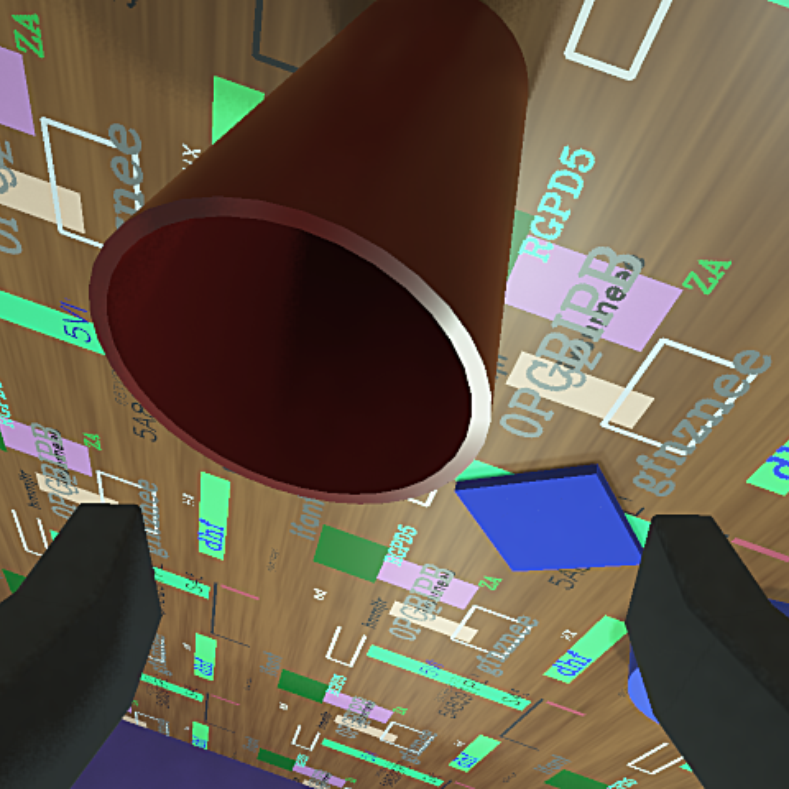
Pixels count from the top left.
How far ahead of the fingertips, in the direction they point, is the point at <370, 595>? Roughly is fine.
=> around 20 cm
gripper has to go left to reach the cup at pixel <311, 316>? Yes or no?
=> yes
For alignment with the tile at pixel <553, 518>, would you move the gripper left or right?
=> right
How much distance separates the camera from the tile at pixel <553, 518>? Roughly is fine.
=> around 30 cm
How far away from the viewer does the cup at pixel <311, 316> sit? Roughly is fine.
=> around 17 cm
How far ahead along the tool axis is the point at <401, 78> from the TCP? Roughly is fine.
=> around 6 cm
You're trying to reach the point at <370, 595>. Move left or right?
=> left
